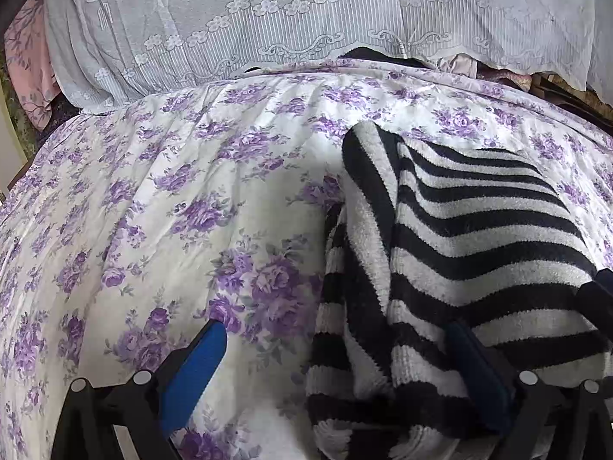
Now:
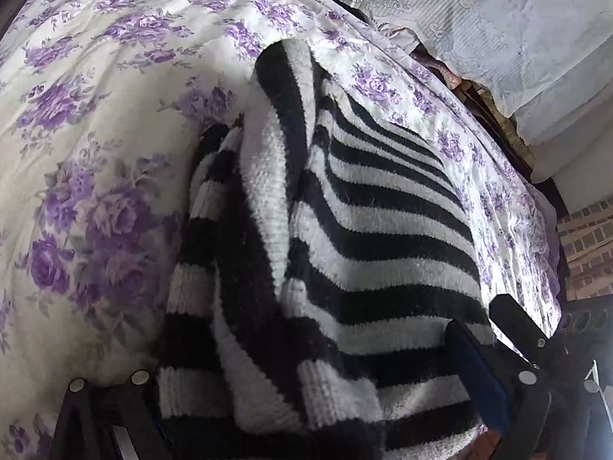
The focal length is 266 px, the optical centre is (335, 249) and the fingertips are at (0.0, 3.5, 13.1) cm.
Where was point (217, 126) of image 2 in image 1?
[336, 205]
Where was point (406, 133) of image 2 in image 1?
[494, 153]
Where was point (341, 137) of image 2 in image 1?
[433, 182]
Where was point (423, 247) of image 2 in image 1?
[516, 253]
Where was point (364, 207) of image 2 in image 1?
[462, 235]
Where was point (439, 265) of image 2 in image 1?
[533, 264]
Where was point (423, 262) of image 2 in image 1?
[516, 266]
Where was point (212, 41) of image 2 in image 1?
[306, 141]
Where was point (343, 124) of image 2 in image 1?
[432, 170]
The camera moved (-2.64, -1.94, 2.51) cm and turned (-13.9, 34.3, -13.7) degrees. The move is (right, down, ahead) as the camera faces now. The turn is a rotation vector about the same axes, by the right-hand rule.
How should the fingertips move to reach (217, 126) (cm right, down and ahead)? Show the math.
Match in image 1: (336, 205)
Lens distortion: too large to triangulate
Depth by eye ≈ 12.1 cm
Right of the camera ≈ -6.3 cm
Down from the camera ≈ -6.6 cm
Offset = (right, down, depth) - fingertips = (-6.3, -6.6, 12.1) - (0.0, 3.5, 13.1) = (-6.3, -10.1, -1.0) cm
Between the fingers? no
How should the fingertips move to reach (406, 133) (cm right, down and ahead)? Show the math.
Match in image 1: (494, 153)
Lens distortion: too large to triangulate
Depth by eye ≈ 19.9 cm
Right of the camera ≈ 5.9 cm
Down from the camera ≈ -9.5 cm
Offset = (right, down, depth) - fingertips = (5.9, -9.5, 19.9) - (0.0, 3.5, 13.1) = (5.9, -13.0, 6.8) cm
Between the fingers? no
